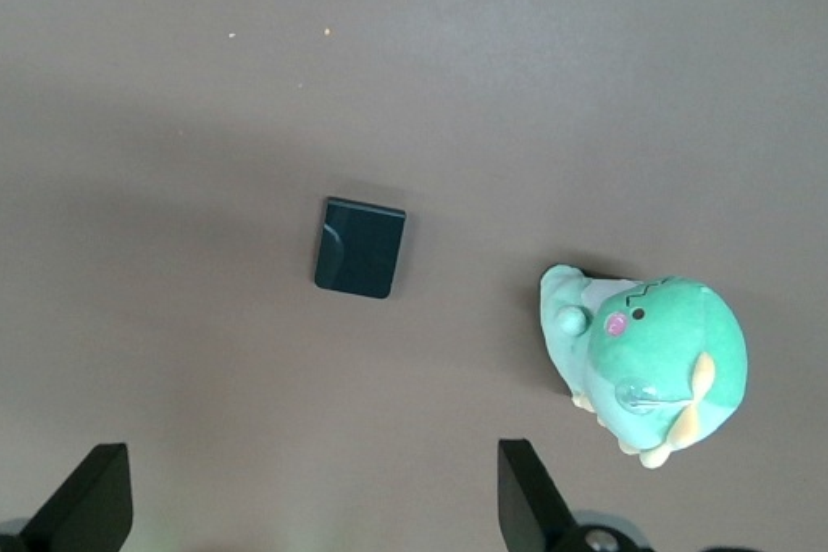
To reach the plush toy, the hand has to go right.
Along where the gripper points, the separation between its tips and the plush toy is 24.0cm.
